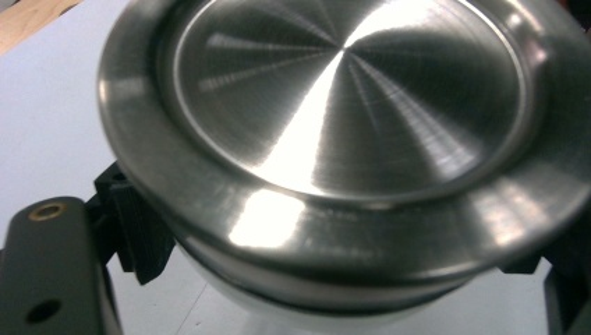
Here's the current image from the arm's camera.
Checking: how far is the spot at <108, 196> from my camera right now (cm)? Somewhere near 8.1 centimeters.
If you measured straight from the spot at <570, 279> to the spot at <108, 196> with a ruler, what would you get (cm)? Roughly 11.5 centimeters in a straight line.
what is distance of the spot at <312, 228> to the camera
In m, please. It's about 0.060 meters away.
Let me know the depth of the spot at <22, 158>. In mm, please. It's about 235 millimeters away.
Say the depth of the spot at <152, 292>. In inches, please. Around 7.4 inches.
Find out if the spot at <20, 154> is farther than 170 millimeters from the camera yes
